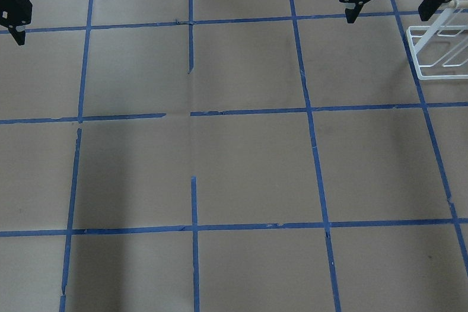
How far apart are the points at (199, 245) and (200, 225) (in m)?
0.037
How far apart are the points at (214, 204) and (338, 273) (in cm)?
25.1
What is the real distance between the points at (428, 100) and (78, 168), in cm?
74.3
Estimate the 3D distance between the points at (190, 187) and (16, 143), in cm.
38.2
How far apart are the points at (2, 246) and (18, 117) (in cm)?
27.3
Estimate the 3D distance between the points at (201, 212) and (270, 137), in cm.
21.0
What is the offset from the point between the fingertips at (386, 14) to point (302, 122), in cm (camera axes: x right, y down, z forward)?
-0.6, 13.7, 34.2
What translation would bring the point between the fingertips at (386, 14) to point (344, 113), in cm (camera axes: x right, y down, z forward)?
8.1, 11.8, 34.6
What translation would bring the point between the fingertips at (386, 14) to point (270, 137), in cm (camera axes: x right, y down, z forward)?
-7.5, 16.7, 33.0
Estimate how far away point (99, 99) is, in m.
0.907
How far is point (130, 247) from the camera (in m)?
0.775
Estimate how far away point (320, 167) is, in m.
0.822
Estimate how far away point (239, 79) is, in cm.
91.2
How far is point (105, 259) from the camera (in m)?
0.771
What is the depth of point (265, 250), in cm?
76.4
